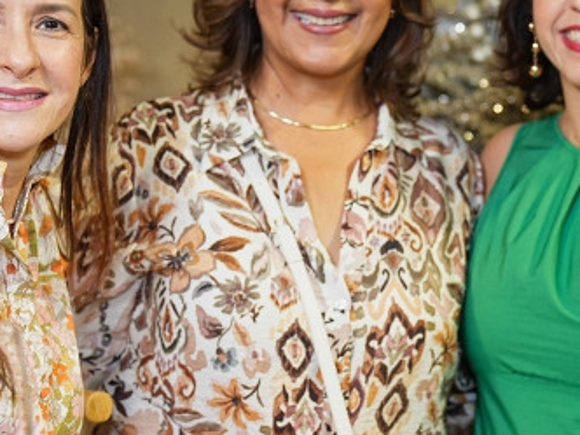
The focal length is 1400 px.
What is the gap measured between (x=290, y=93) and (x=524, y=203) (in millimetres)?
425

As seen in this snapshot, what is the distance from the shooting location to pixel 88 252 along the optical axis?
214cm

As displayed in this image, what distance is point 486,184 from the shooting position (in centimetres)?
241

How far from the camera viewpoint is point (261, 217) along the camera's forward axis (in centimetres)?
215

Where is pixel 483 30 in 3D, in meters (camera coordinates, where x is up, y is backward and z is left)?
(0.38, -2.83, -0.39)

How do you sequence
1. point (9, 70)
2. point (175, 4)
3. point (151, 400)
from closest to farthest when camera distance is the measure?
point (9, 70)
point (151, 400)
point (175, 4)

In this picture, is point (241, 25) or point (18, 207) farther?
point (241, 25)

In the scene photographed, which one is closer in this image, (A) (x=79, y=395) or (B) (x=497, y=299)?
(A) (x=79, y=395)

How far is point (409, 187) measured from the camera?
2.27m

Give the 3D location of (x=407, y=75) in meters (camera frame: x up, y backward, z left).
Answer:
(0.25, -2.43, -0.20)

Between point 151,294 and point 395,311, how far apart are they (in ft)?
1.25

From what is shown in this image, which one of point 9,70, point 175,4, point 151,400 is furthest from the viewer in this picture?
point 175,4

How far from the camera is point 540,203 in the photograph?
221 centimetres

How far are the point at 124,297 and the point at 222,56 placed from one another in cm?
47

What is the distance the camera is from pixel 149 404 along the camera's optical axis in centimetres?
215

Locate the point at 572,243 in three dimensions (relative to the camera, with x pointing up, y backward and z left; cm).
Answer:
(-4, -215, -43)

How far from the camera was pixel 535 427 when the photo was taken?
212 cm

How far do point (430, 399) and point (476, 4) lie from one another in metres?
0.98

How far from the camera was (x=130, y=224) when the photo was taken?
2189 mm

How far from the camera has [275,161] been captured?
2.19 m

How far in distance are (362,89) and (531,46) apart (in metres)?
0.30

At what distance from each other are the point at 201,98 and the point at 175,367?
1.52 feet

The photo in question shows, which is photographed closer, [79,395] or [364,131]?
[79,395]
